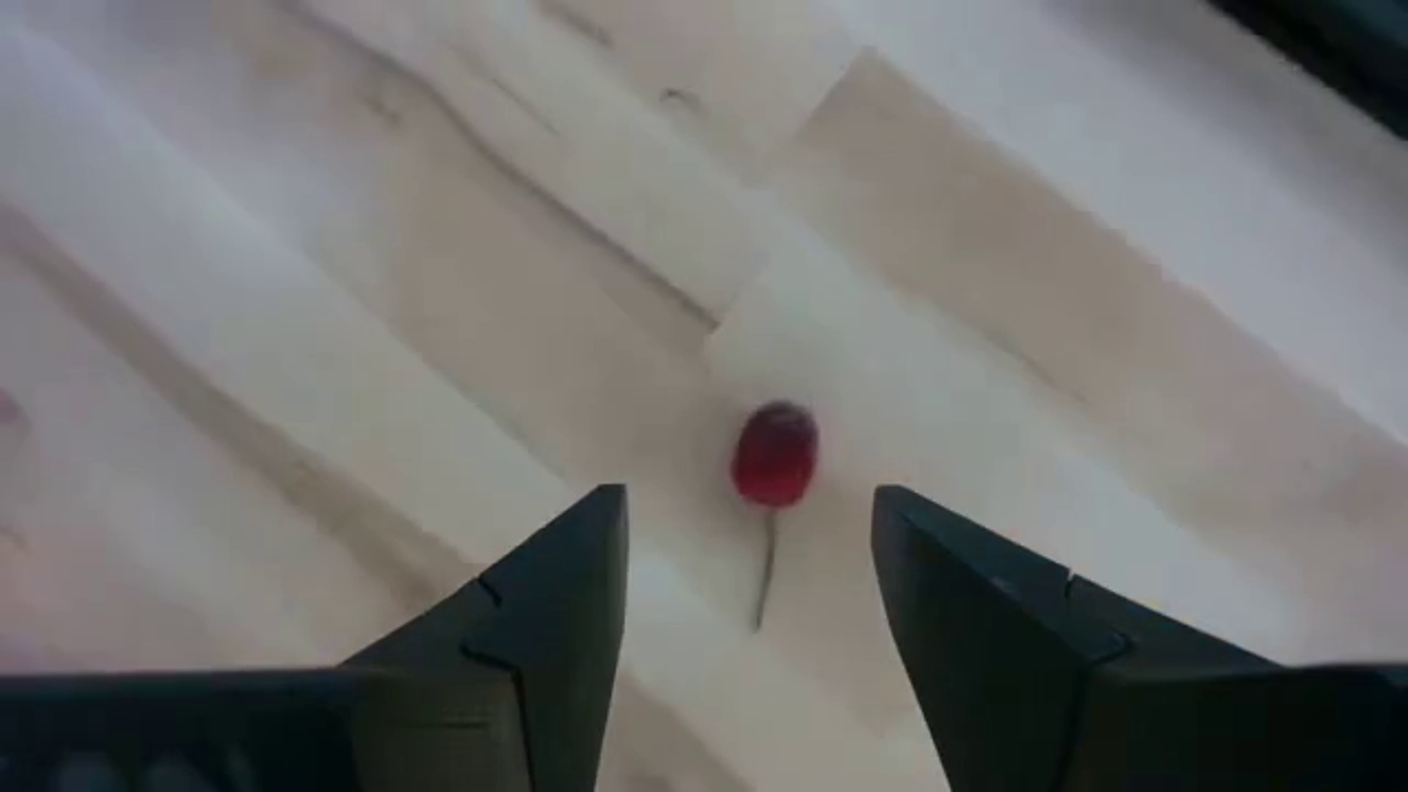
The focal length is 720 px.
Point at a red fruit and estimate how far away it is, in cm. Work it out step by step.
Pixel: (775, 458)
Endpoints: (760, 505), (793, 405)
Span in the image = sqrt((793 - 760)^2 + (505 - 405)^2) = 105 px
Actual span ≈ 2.5 cm
Depth = focal length * actual span / span in the image = 720 * 2.5 / 105 = 17.1 cm
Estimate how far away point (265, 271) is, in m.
0.195
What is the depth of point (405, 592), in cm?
19.2
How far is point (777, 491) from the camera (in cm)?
16.6
